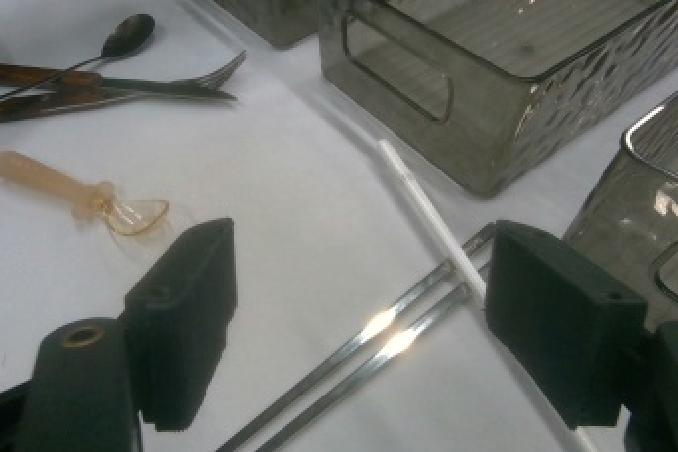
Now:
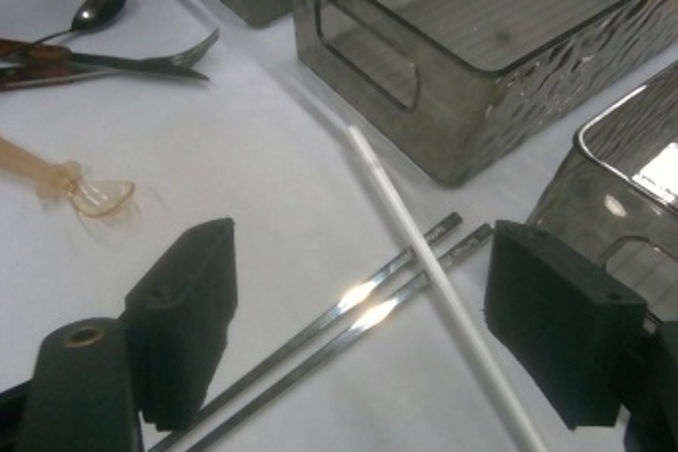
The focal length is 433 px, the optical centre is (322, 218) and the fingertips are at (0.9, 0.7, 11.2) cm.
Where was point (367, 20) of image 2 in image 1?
[396, 34]
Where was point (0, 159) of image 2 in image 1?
[37, 182]
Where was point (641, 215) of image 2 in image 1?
out of view
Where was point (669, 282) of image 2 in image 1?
out of view
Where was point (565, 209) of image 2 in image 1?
[611, 214]
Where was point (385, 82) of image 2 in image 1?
[413, 95]
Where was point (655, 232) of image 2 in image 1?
out of view
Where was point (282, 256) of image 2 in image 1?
[316, 270]
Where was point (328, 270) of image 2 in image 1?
[362, 283]
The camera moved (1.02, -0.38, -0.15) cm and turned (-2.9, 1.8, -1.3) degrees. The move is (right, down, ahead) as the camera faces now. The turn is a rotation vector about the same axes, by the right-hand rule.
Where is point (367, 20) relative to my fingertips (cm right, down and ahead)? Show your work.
Match in image 1: (396, 34)
Lens distortion: small
With the camera's turn undone = (396, 34) rotated by (2.9, -1.8, 1.3) degrees = (388, 10)
Disparity in x = 388 − 367 = 21 px
Pixels from centre = 388 − 322 = 66 px
Depth = (focal length × move right − pixels from centre × move ahead) ÷ disparity = (433 × 1.02 − 66 × (-0.15)) ÷ 21 = (441.66 − (-9.9)) ÷ 21 = 451.56 ÷ 21 = 21.5 cm
Right of the camera = (x − centre x) × depth ÷ focal length = (367 − 322) × 21.5 ÷ 433 = 2.2 cm
Down from the camera = (y − centre y) × depth ÷ focal length = (20 − 218) × 21.5 ÷ 433 = -9.8 cm
Offset = (right, down, depth) − fingertips = (2.2, -9.8, 21.5) − (0.9, 0.7, 11.2) = (1.3, -10.5, 10.3) cm
If I closed now, would that point be between the fingertips? no
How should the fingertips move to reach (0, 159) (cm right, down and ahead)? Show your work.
Match in image 1: (37, 182)
Lens distortion: small
With the camera's turn undone = (37, 182) rotated by (2.9, -1.8, 1.3) degrees = (16, 152)
Disparity in x = 16 − 0 = 16 px
Pixels from centre = 16 − 322 = -306 px
Depth = (focal length × move right − pixels from centre × move ahead) ÷ disparity = (433 × 1.02 − (-306) × (-0.15)) ÷ 16 = (441.66 − 45.9) ÷ 16 = 395.76 ÷ 16 = 24.7 cm
Right of the camera ≈ -18.6 cm
Down from the camera ≈ -3.4 cm
Offset = (right, down, depth) − fingertips = (-18.6, -3.4, 24.7) − (0.9, 0.7, 11.2) = (-19.5, -4.1, 13.5) cm
If I closed now, would that point be between the fingertips? no
